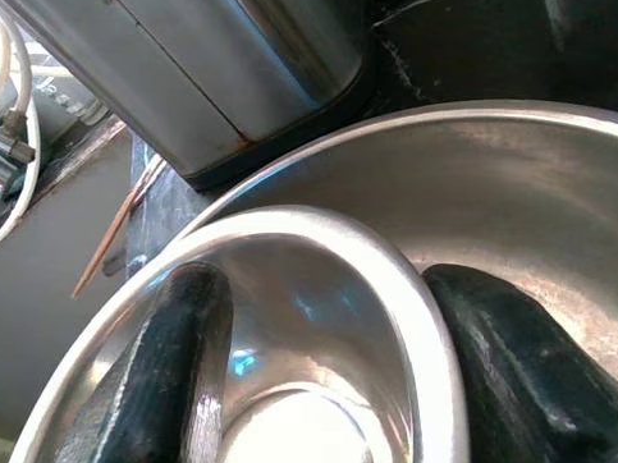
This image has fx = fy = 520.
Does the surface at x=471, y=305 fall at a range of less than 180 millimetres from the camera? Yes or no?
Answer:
Yes
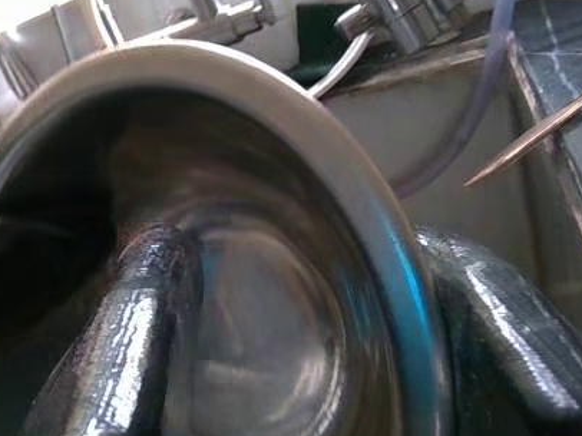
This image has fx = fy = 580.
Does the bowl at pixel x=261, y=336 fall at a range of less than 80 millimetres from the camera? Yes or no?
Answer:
No
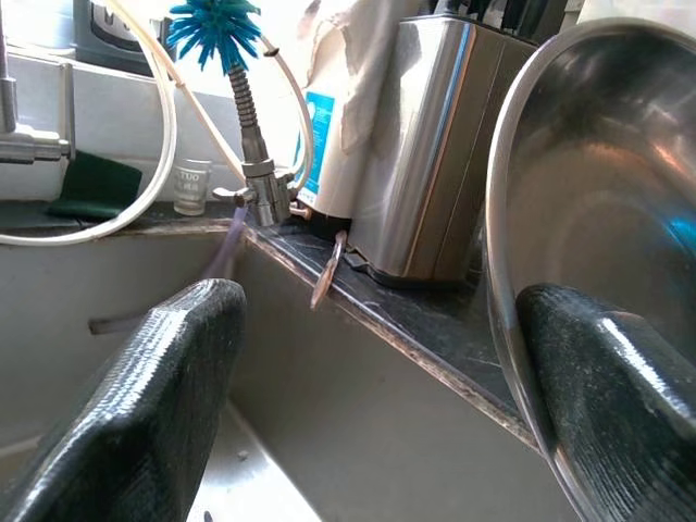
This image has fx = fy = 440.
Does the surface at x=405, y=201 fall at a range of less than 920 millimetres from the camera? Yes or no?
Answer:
Yes
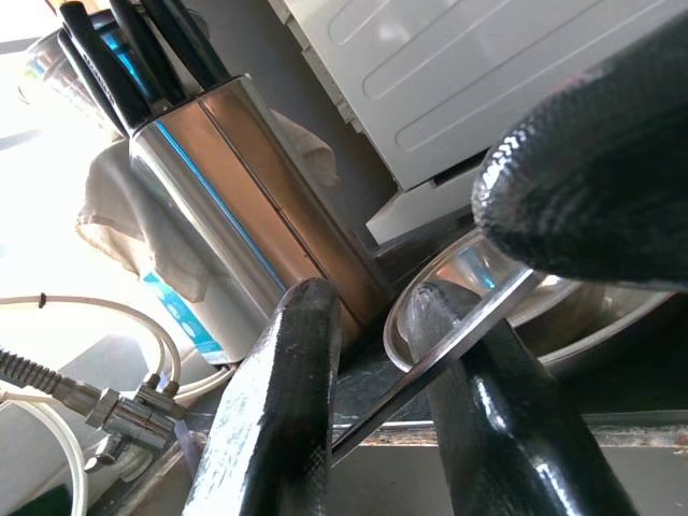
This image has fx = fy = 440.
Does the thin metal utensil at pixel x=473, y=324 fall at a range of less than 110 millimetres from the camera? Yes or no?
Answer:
Yes
